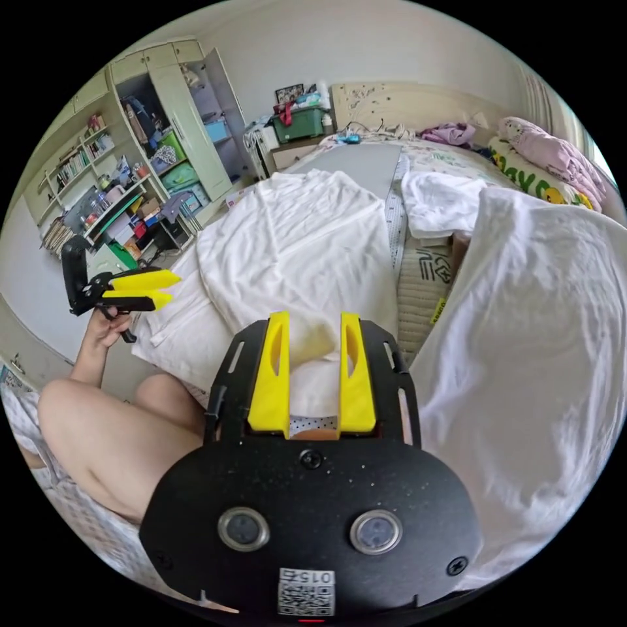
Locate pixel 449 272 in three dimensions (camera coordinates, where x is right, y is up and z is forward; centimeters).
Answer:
(20.8, 6.9, 23.3)

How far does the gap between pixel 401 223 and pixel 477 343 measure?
29.6 cm

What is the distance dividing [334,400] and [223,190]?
2470 mm

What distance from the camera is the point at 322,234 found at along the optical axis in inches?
12.31

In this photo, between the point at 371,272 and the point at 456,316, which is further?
the point at 371,272

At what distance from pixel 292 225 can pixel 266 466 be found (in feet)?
1.271

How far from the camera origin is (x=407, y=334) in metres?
0.205

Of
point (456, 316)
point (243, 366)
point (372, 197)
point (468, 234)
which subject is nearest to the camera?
point (243, 366)

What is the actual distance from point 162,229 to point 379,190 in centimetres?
192.4

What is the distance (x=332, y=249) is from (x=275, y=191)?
388 mm

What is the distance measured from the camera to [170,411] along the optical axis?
21.3cm

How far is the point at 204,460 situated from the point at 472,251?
225mm

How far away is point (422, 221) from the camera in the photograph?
10.18 inches

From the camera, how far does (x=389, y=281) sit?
0.230 m

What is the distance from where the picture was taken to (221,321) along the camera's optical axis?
25.7 centimetres

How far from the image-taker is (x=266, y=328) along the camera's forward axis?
101mm

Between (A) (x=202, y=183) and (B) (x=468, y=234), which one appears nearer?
(B) (x=468, y=234)

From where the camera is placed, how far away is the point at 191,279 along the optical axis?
337 millimetres

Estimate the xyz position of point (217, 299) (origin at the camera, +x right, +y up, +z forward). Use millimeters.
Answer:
(-160, 29, 278)

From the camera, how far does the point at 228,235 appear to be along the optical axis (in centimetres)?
38.2

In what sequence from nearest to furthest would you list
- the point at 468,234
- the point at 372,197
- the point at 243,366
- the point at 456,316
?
the point at 243,366 < the point at 456,316 < the point at 468,234 < the point at 372,197

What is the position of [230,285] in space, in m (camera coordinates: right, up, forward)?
(-0.137, 0.051, 0.279)

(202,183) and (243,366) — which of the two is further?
(202,183)
